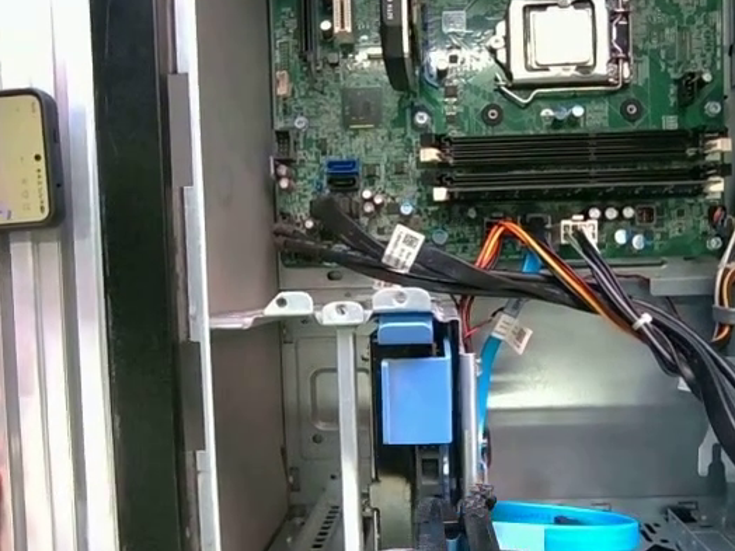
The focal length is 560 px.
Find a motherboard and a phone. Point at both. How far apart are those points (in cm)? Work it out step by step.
Motherboard: at (456, 98), depth ≈ 30.0 cm
Phone: at (14, 124), depth ≈ 31.4 cm
Offset in the image plane ≈ 25.2 cm
Depth offset = 31.4 − 30.0 = 1.4 cm
Straight-line distance = √(offset in the image plane² + depth offset²) = √(25.2² + 1.4²) = 25.2 cm
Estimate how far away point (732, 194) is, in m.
0.302
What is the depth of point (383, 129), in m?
0.302
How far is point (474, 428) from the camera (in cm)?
17.9
